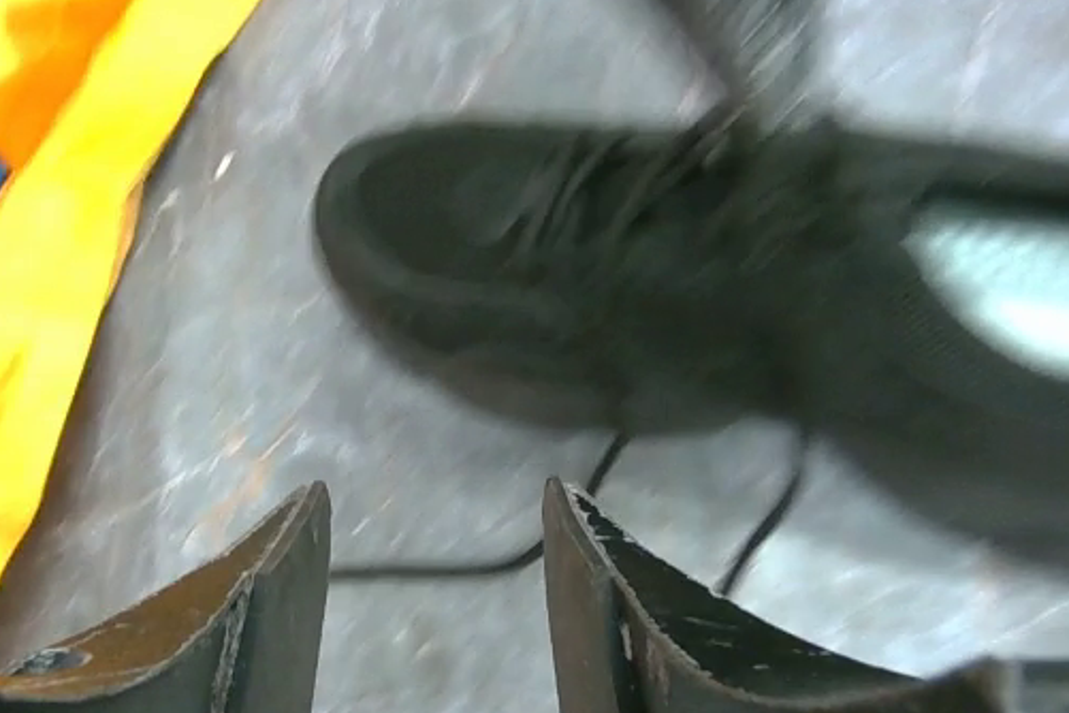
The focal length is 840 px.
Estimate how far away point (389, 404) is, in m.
0.302
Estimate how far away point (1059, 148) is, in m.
0.274
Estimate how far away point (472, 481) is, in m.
0.287
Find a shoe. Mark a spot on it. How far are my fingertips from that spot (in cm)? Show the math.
Where the fingertips would meet: at (436, 502), depth ≈ 14.9 cm
Shoe: at (720, 267), depth ≈ 19.0 cm
Ahead = object depth - fingertip depth = 19.0 - 14.9 = 4.1 cm
Right of the fingertips ≈ 6.4 cm
Down from the fingertips ≈ -4.8 cm
Distance = √(ahead² + right² + down²) = √(4.1² + 6.4² + (-4.8)²) = 9.0 cm
